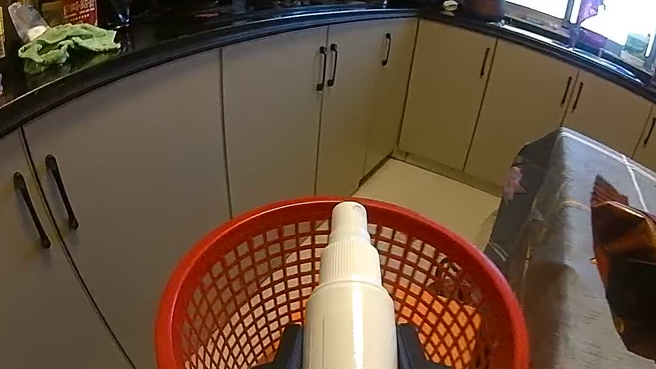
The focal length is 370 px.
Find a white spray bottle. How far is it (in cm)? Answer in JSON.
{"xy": [349, 368], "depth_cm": 9.6}
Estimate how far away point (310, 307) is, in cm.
11.5
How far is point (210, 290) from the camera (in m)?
0.227
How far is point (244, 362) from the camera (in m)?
0.260
